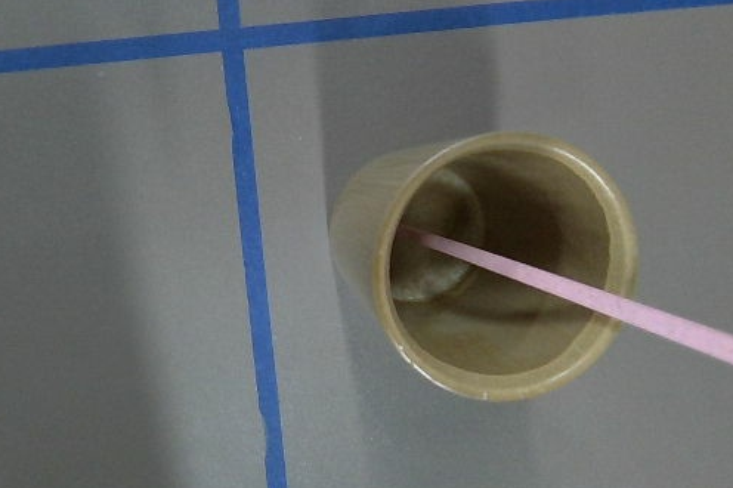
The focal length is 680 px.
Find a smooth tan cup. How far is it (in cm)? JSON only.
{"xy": [517, 195], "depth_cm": 27.2}
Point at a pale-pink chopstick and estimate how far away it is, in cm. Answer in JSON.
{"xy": [727, 348], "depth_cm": 17.5}
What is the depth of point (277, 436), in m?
0.340
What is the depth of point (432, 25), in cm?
31.7
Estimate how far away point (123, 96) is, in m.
0.315
